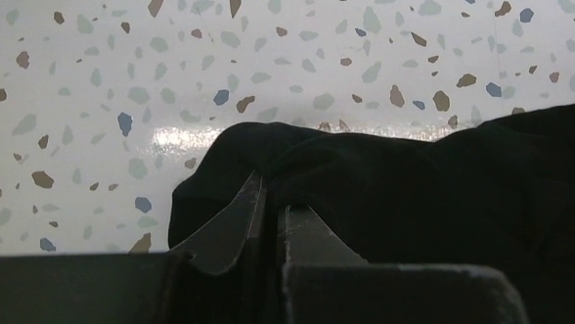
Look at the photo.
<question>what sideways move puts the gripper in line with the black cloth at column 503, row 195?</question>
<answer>right 17.9 centimeters</answer>
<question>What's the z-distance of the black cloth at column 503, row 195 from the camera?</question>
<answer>roughly 31.4 centimeters</answer>
